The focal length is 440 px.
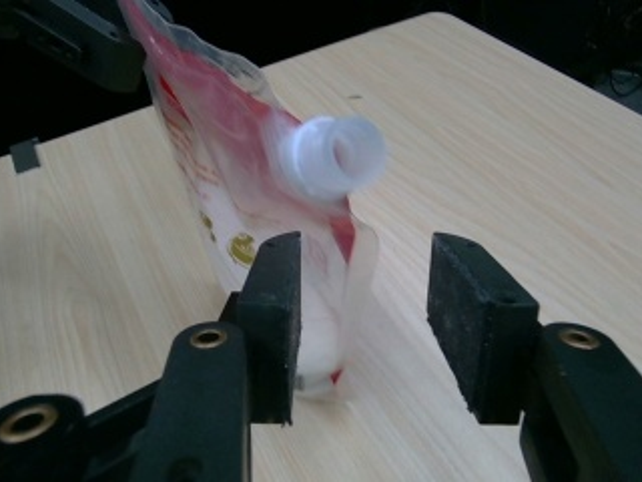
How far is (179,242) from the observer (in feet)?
1.12

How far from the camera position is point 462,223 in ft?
1.12

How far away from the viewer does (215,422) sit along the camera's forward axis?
0.05 meters

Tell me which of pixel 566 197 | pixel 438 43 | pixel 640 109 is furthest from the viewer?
pixel 640 109

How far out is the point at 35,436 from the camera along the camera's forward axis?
54 millimetres

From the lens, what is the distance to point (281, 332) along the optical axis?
7.3 centimetres

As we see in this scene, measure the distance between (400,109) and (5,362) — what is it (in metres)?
0.39

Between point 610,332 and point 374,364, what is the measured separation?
6.19 inches

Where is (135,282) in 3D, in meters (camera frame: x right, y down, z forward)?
(-0.135, 0.030, 0.318)

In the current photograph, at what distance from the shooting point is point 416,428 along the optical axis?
24.8 centimetres

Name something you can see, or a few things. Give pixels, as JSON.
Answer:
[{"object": "spout", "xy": [336, 155]}, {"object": "pouch", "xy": [213, 129]}]

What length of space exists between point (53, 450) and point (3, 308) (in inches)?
12.58

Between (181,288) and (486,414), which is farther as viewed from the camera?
(181,288)

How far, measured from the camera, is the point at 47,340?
0.955 ft

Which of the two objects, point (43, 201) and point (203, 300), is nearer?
point (203, 300)

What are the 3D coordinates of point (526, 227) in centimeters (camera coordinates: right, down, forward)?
(16.1, -1.0, 33.7)

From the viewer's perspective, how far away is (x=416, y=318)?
11.48 inches

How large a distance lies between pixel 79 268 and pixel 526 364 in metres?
0.33
